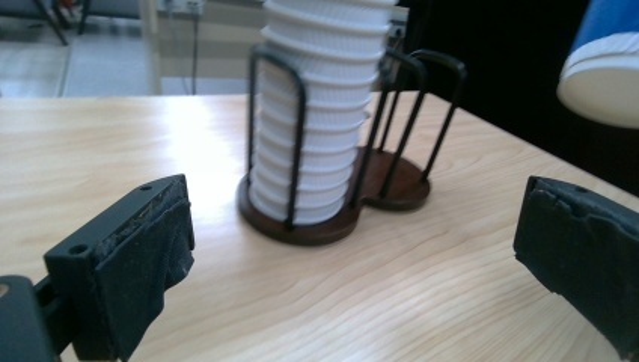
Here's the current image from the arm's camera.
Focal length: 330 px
Which is at a greater distance from the camera, point (259,231) or point (379,14)?
Point (259,231) is deeper.
Point (356,136) and point (259,231): distance? No need to be exact.
About 4 inches apart.
Of point (140,134) and point (323,190), which one is farther from the camera?
Point (140,134).
If you measured straight from point (323,190) to point (320,29) with a ruler, what would you get? No need to be exact.
Around 4 inches, point to point.
What's the camera depth reading for point (356,136)? No need to be exact.
9 inches, roughly.
Tell me the distance between the camera and point (275,279). No need to be exact.
9 inches from the camera.
Depth estimate for point (320,29), please. No need to be exact.
Somewhere near 7 inches.
